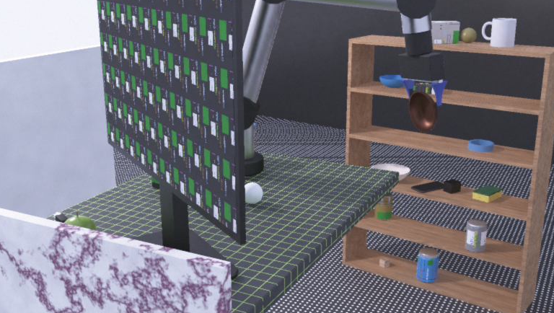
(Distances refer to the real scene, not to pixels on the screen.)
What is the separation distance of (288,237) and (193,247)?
0.564 feet

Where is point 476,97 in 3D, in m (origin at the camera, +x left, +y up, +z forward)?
(-0.742, 0.219, 2.435)

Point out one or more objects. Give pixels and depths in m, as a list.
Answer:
- monitor [179,101]: 0.892 m
- bowl [423,111]: 1.486 m
- ball [253,192]: 1.295 m

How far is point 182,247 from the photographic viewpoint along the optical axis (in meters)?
1.033

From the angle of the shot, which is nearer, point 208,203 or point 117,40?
point 208,203

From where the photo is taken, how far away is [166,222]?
104.1 cm

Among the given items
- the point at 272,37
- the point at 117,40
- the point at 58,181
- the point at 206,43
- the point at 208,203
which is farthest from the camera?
the point at 58,181

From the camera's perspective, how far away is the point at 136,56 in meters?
1.018

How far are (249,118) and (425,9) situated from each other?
1.448 feet

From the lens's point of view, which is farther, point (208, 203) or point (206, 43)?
point (208, 203)

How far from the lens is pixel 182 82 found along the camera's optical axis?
87.3 cm

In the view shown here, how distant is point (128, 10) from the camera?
3.351 feet

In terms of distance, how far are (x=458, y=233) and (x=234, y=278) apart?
6.113 ft

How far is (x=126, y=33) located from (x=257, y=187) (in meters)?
0.418

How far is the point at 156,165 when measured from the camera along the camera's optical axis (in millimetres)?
1015

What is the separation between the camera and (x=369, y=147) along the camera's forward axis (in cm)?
286.0

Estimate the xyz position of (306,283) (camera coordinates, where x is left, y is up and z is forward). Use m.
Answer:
(-0.121, -0.527, 2.695)

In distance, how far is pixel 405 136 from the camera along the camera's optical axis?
2649 millimetres
